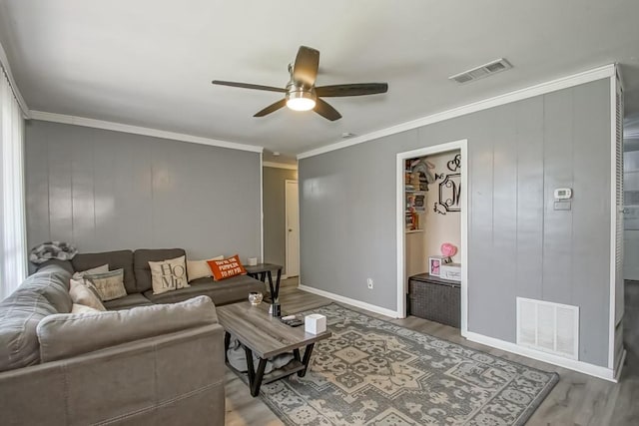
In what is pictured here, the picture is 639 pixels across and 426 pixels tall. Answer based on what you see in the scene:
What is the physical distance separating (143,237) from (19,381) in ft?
10.6

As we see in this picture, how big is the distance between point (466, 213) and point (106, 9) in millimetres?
3557

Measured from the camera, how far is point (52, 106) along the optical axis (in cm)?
337

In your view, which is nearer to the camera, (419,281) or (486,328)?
(486,328)

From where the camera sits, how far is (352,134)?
14.9 ft

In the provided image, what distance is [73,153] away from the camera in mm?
3744

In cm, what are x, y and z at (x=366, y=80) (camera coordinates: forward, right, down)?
(271, 42, -116)

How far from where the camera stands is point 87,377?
1395 millimetres

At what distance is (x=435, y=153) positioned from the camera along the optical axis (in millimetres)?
3803

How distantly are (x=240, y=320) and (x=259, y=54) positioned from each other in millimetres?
2187

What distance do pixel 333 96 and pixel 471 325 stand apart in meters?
2.85

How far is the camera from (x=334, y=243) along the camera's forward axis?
203 inches

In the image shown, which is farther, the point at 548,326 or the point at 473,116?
the point at 473,116

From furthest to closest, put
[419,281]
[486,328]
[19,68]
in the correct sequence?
1. [419,281]
2. [486,328]
3. [19,68]

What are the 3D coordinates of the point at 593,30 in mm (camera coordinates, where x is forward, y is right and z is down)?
(2031, 1795, -1197)

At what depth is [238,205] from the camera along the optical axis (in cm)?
512

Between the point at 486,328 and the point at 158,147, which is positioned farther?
the point at 158,147

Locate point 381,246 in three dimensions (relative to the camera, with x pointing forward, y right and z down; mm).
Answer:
(4395, 884, 481)

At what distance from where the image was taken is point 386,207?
4.33 meters

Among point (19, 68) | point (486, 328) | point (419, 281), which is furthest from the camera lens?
point (419, 281)

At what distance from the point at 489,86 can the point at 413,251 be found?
7.86 ft

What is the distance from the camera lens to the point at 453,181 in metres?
4.44

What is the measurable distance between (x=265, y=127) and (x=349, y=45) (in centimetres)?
220
